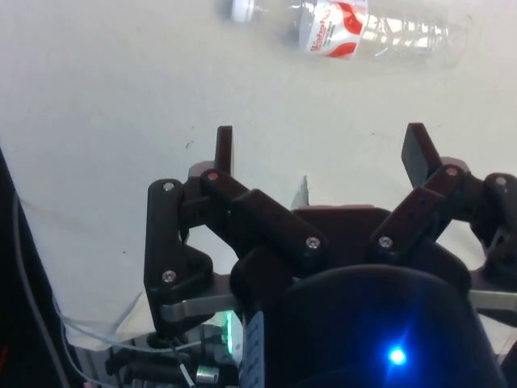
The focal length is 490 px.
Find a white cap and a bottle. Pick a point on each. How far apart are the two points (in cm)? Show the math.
White cap: pixel (245, 14), depth: about 46.3 cm
Bottle: pixel (397, 32), depth: about 46.6 cm
Difference in the image plane: about 14.5 cm
Depth difference = 46.6 - 46.3 = 0.3 cm
Total distance = sqrt(difference in the image plane^2 + depth difference^2) = sqrt(14.5^2 + 0.3^2) = 14.5 cm
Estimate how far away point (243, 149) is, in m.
0.616
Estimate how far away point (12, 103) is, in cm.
55.9
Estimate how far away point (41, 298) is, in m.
0.806
